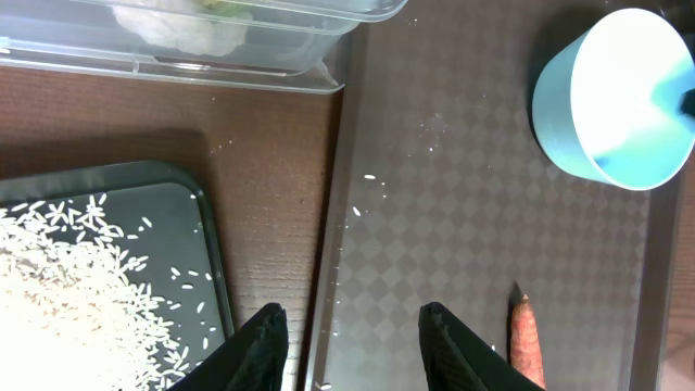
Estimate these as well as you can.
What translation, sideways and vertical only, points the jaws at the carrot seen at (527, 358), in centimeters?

Translate 12.5 centimeters right and 13.7 centimeters down.

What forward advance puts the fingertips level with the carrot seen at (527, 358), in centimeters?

Estimated 9.9 centimeters.

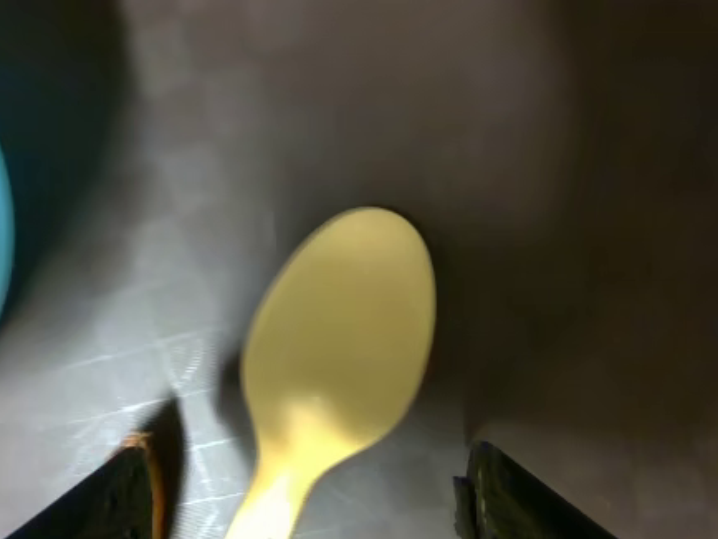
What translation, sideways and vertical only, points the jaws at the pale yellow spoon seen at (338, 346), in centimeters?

Translate 0.8 centimeters right and 1.9 centimeters up.

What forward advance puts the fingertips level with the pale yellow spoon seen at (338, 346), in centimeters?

Estimated 1.9 centimeters.

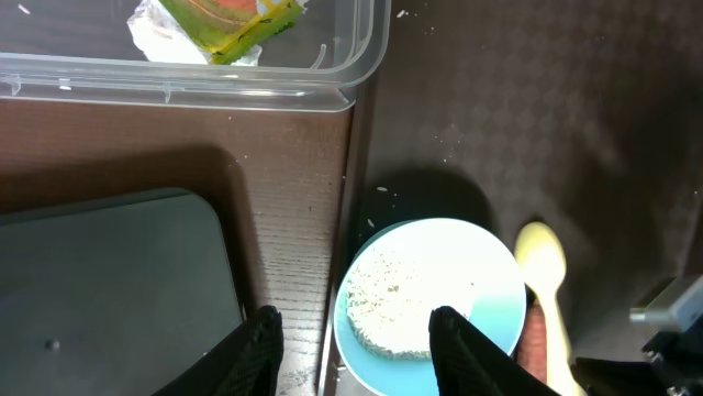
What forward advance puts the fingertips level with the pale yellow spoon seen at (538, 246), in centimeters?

Estimated 15.3 centimeters.

